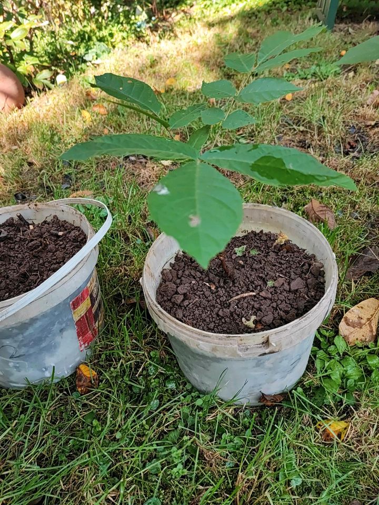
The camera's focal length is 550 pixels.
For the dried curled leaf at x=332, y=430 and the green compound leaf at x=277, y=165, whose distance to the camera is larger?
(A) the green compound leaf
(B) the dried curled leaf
(B)
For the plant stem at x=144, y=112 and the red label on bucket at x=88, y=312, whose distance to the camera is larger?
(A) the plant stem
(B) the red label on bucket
(B)
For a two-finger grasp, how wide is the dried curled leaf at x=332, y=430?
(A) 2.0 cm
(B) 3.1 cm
(B)
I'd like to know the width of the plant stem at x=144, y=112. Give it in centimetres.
0.5 cm.
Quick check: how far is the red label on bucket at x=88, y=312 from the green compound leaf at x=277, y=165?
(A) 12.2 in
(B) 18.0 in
(B)
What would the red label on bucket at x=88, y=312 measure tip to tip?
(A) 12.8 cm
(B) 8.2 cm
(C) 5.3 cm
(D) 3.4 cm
(A)
